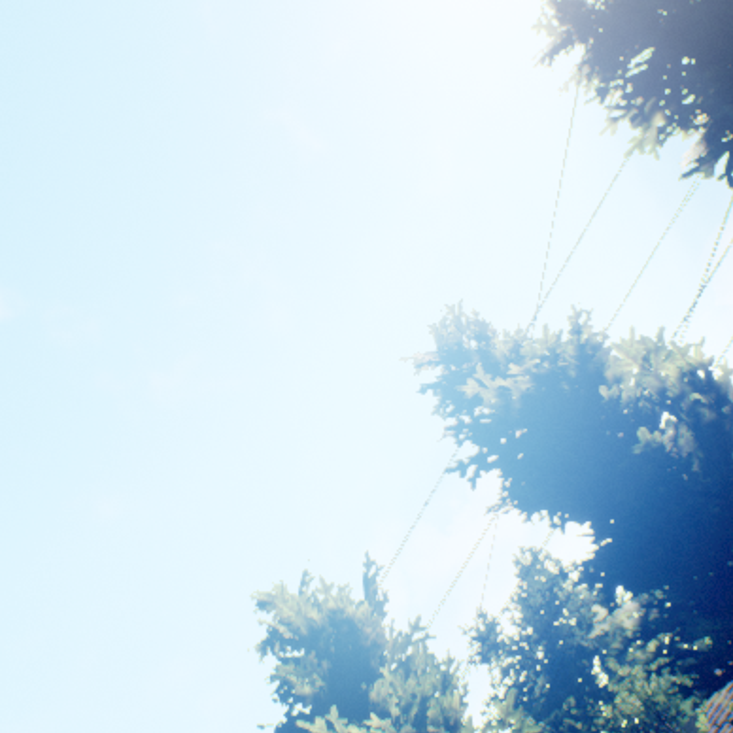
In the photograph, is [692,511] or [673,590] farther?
[673,590]

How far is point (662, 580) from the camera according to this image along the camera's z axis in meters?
6.54

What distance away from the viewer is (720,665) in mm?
6596

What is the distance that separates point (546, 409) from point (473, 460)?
1285mm

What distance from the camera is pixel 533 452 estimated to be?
7746mm

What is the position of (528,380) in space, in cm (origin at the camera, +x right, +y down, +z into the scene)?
(206, 19, 765)

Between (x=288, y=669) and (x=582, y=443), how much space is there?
553 centimetres

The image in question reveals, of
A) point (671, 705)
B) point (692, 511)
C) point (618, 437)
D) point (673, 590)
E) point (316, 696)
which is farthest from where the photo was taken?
point (671, 705)

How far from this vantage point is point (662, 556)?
629 cm

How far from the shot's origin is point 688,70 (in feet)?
25.2

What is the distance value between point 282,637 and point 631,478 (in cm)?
671

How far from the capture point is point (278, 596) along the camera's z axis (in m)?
10.7

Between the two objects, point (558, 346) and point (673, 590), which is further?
point (558, 346)

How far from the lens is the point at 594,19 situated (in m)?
9.17

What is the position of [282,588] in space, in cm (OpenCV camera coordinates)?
(-156, 417, 1137)

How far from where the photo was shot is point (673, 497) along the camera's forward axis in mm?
6667

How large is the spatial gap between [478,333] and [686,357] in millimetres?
3407

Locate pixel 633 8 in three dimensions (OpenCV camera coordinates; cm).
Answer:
(378, -504, 844)

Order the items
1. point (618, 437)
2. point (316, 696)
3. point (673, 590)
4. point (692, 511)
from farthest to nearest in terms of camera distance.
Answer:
point (316, 696)
point (618, 437)
point (673, 590)
point (692, 511)

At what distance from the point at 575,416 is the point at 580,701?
83.0 metres

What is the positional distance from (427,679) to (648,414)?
4.81m

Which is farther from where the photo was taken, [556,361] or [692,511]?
[556,361]

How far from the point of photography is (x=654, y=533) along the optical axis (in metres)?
6.35
